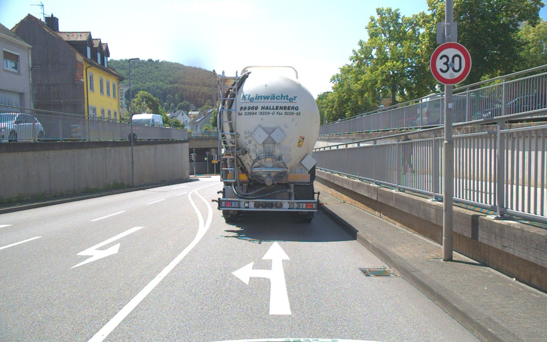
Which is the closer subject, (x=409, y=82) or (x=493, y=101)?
(x=493, y=101)

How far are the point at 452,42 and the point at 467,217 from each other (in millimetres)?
2468

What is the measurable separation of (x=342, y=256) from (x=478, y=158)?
2.72 meters

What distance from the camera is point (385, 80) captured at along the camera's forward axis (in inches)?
1333

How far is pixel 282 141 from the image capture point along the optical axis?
10.5 meters

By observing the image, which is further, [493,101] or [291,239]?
[493,101]

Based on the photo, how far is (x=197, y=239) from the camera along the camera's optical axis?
9.80 m

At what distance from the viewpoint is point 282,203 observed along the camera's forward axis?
10446mm

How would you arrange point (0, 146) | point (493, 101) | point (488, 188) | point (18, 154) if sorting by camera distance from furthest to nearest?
1. point (18, 154)
2. point (0, 146)
3. point (493, 101)
4. point (488, 188)

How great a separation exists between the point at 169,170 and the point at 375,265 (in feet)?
127

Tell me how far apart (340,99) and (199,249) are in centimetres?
4399

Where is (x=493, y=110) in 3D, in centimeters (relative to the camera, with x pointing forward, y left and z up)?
(1372, -644, 165)

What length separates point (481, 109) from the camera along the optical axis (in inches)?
573

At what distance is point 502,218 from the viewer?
19.8 ft

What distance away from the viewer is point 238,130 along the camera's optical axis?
417 inches

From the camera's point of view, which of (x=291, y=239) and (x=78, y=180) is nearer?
(x=291, y=239)

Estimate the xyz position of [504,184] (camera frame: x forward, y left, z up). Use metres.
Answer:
(6.14, -3.03, -0.20)

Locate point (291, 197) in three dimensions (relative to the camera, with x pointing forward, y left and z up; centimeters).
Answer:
(1100, -33, -66)

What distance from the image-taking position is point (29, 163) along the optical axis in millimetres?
18459

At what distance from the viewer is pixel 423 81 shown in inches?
1298

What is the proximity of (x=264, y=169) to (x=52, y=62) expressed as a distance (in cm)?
4130

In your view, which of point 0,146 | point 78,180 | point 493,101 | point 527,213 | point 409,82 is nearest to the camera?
point 527,213

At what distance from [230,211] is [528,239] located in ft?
26.4
